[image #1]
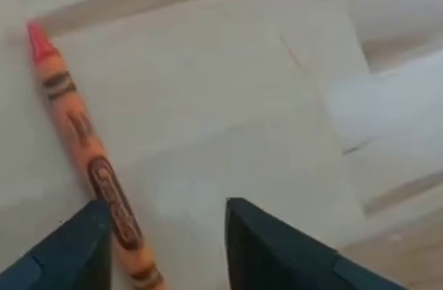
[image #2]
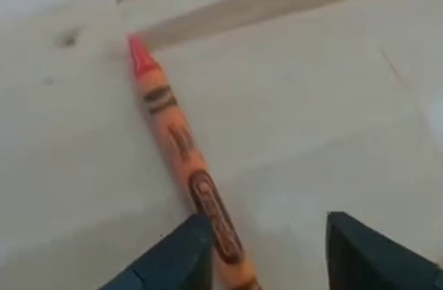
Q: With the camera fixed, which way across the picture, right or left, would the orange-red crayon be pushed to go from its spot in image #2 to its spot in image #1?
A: left
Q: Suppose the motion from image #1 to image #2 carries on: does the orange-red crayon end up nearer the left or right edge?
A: right
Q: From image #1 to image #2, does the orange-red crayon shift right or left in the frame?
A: right
